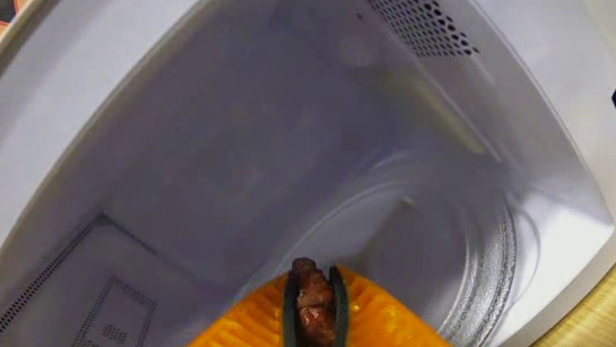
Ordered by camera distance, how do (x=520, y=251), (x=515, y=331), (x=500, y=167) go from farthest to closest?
1. (x=500, y=167)
2. (x=520, y=251)
3. (x=515, y=331)

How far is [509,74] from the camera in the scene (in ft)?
0.29

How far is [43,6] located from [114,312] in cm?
28.2

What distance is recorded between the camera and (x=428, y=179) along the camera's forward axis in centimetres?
24.7

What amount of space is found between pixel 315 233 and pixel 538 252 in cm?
20.2

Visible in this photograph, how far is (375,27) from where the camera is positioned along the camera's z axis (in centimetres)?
14.2

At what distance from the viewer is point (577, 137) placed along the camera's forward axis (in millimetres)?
92

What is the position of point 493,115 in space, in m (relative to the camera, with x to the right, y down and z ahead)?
(0.075, -0.024, 0.128)

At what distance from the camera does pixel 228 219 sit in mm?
333

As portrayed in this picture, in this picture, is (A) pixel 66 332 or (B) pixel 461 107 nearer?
(B) pixel 461 107

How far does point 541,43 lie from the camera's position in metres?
0.08

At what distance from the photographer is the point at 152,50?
0.07 metres

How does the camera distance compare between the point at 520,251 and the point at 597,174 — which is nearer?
the point at 597,174

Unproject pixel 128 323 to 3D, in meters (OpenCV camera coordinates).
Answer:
(-0.150, 0.153, 0.253)

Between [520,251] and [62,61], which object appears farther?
[520,251]

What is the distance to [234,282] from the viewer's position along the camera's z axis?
35.3cm

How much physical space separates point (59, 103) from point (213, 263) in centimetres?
30.5

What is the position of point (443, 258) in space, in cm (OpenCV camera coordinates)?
(7.6, 5.7, 18.9)

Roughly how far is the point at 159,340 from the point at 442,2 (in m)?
0.33

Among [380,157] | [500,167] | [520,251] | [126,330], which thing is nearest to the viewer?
[520,251]

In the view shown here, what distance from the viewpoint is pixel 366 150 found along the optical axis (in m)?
0.33

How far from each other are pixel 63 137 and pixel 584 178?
16.3 centimetres
